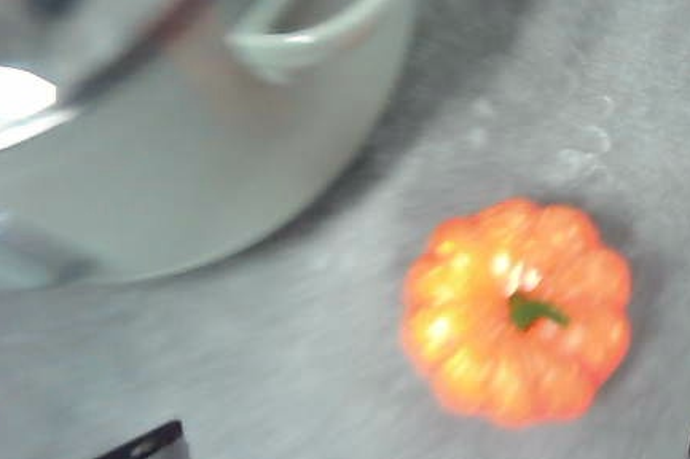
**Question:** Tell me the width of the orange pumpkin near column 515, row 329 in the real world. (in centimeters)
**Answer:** 7.7

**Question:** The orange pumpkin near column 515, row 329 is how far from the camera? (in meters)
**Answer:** 0.242

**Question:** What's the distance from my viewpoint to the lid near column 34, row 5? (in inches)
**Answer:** 13.2

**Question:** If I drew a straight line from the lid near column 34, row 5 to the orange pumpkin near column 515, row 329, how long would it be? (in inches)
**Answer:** 10.9

